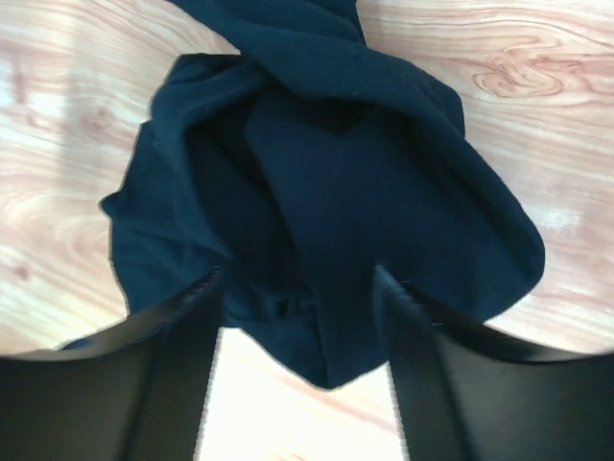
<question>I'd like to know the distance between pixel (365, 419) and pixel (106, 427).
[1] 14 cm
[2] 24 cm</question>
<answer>2</answer>
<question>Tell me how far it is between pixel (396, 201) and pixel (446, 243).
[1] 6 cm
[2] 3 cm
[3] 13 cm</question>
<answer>2</answer>
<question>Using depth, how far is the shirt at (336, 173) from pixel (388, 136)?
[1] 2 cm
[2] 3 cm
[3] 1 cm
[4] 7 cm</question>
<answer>2</answer>
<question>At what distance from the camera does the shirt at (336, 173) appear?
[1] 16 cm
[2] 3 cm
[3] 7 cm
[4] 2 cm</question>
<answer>1</answer>
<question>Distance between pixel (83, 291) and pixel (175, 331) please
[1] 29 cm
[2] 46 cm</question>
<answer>1</answer>
